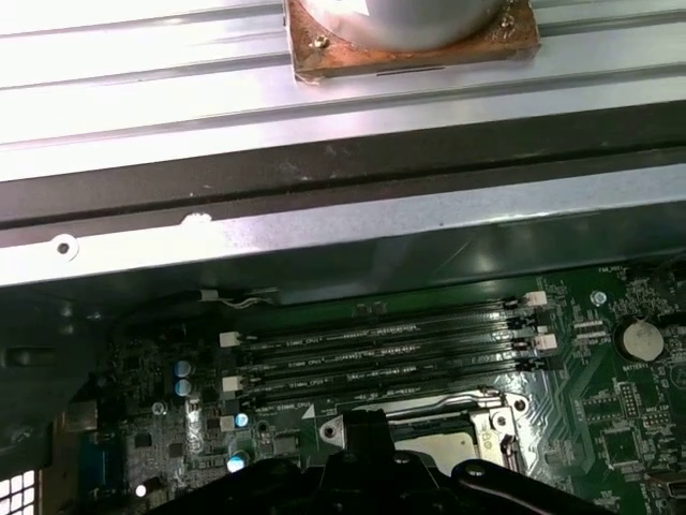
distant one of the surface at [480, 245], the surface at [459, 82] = the surface at [459, 82]
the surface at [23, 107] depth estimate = 0.27 m
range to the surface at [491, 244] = 0.14 m
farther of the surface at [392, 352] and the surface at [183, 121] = the surface at [183, 121]
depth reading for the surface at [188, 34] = 0.28 m
